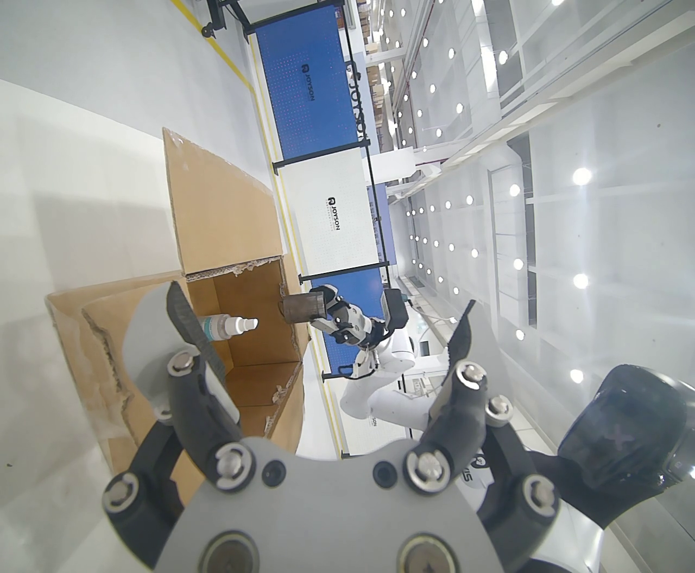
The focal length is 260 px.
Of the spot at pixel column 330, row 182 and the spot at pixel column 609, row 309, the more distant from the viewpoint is the spot at pixel column 609, row 309.
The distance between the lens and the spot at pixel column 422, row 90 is 6.3 metres.
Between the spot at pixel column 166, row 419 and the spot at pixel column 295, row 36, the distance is 3.8 metres.
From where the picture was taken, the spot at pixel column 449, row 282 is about 7.1 metres away.
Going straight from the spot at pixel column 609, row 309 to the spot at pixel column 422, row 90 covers 6.3 metres.
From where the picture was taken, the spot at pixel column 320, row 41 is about 2.6 metres away.
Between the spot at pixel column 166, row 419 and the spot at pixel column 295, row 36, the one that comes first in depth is the spot at pixel column 166, row 419.
